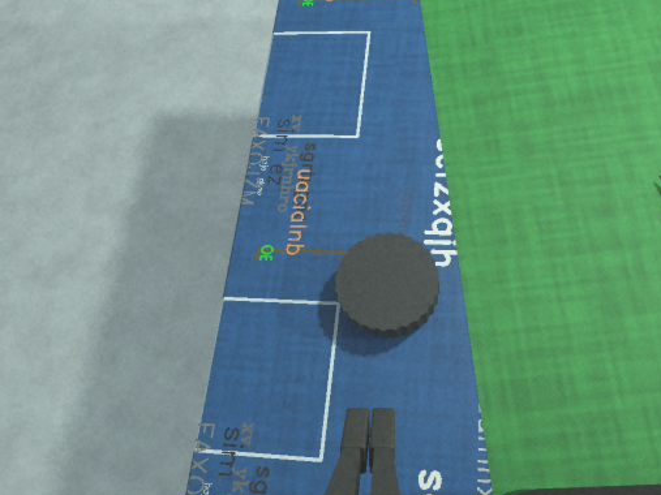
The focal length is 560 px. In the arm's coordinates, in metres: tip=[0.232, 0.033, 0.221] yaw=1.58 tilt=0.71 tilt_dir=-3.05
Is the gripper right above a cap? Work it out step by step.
Cap: pixel (387, 285)
Spot straight below the gripper: (400, 448)
Offset right in the image ~ -0.006 m
Offset up in the image ~ 0.083 m
Image right, in the arm's axes = (cos(yaw), sin(yaw)) = (cos(1.58), sin(1.58)) = (-0.009, 1.000)
Image up, in the arm's axes = (-sin(yaw), cos(yaw)) = (-1.000, -0.009)
Move = offset right * image right + offset up * image up = -0.006 * (-0.009, 1.000) + 0.083 * (-1.000, -0.009) = (-0.083, -0.007) m
Target = tip + move = (0.232, 0.033) + (-0.083, -0.007) = (0.149, 0.026) m
Length of the move = sqrt((-0.083)**2 + (-0.007)**2) = 0.083 m
Lined up (within 0.02 m)? 0.083 >= 0.02, so no
